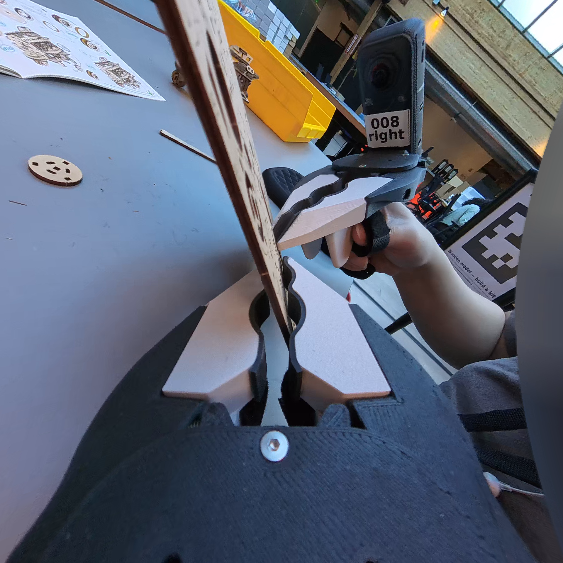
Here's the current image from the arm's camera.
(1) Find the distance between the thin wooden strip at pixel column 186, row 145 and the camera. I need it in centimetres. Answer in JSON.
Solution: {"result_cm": 26.9}
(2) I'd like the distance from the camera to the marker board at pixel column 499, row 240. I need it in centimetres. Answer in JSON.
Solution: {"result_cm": 59.2}
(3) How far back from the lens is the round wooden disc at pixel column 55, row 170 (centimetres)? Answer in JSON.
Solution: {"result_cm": 15.5}
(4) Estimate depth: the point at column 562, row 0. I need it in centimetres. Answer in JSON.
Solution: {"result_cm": 394.3}
